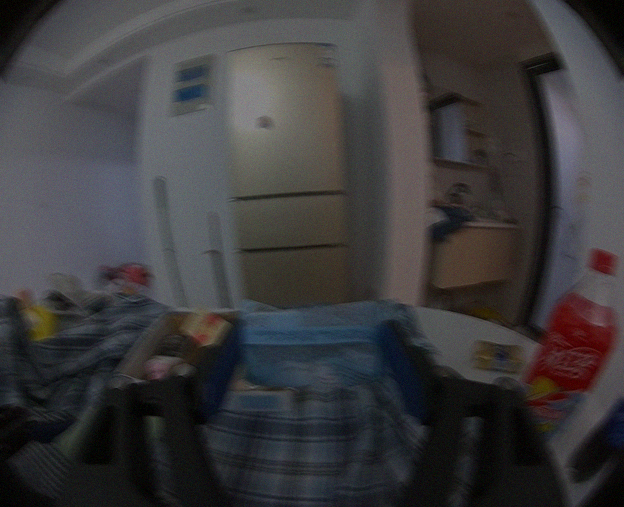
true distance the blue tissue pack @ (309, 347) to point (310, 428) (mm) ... 190
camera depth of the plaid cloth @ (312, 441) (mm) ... 204
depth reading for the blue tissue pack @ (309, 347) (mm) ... 104
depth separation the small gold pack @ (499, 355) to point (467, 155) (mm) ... 1250
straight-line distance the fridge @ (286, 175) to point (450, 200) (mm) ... 1318
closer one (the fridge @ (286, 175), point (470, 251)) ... fridge @ (286, 175)
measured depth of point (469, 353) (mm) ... 313
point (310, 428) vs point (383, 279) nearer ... point (310, 428)
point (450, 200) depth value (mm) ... 1596
